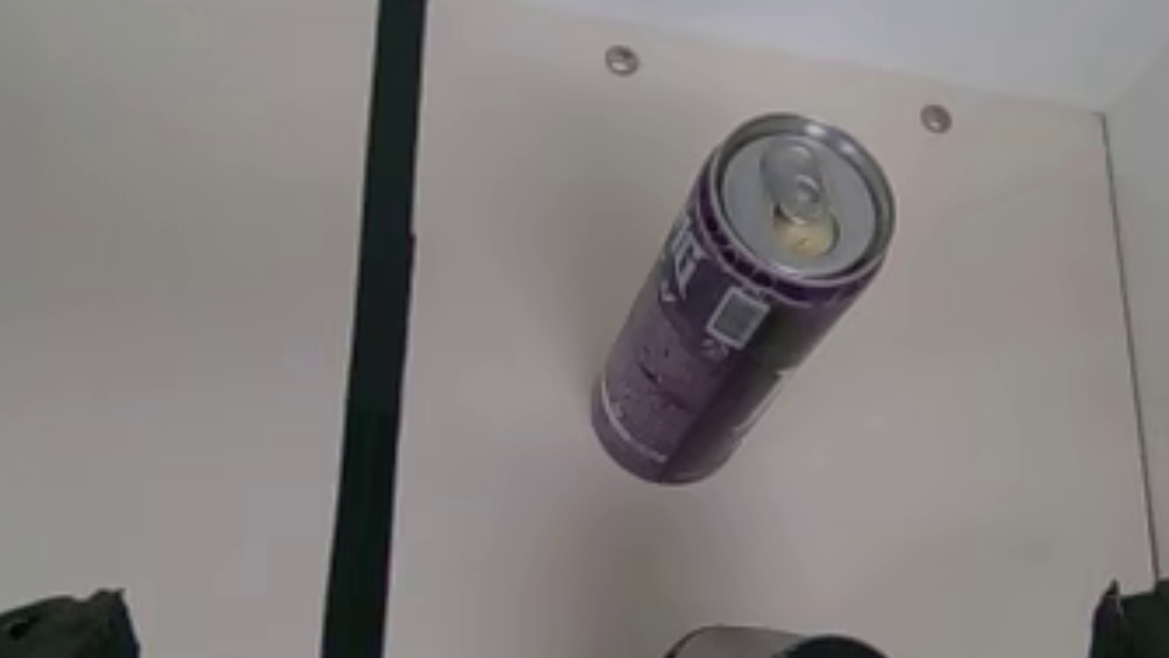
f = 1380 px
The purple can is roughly 5.0 cm across.
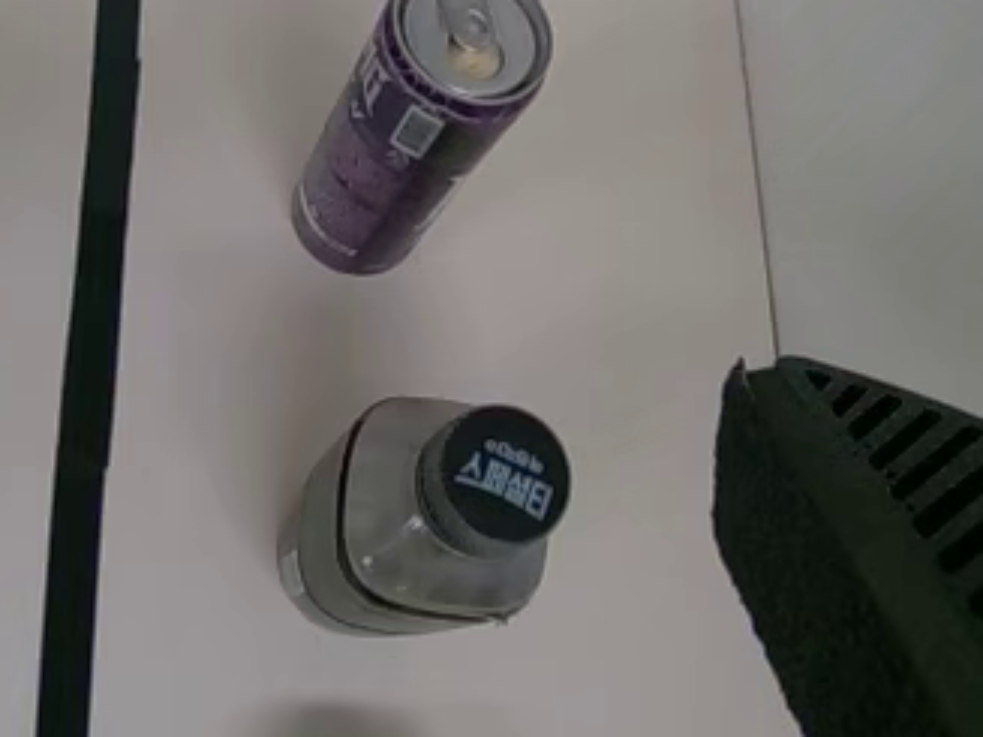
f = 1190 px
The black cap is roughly 4.1 cm across.
